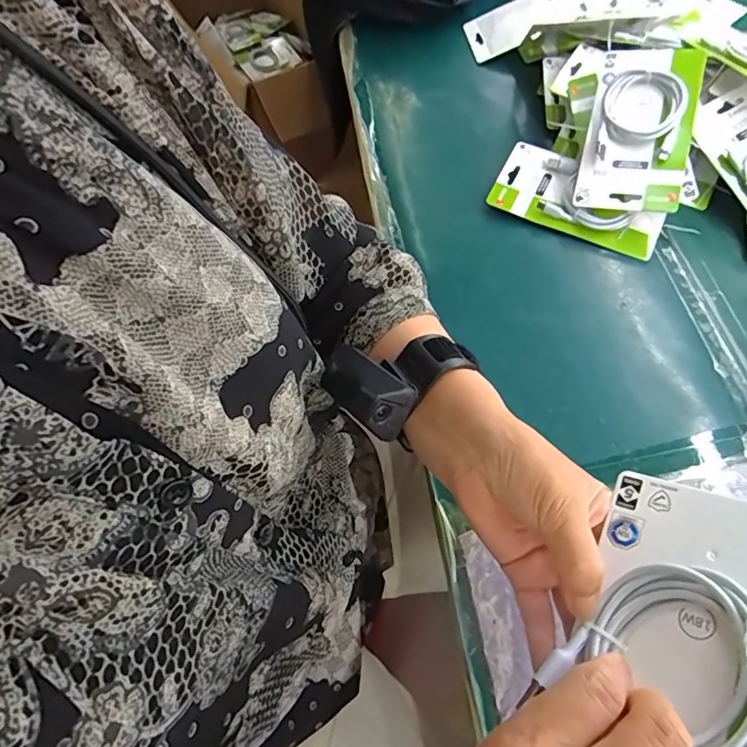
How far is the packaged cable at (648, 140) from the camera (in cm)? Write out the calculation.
Edges: (653, 48), (624, 211)
Actual span ≈ 16.8 cm
Span in the image = sqrt((653 - 624)^2 + (211 - 48)^2) = 166 px
Focal length ≈ 500 px
Distance = focal length * actual span / span in the image = 500 * 16.8 / 166 = 50.6 cm
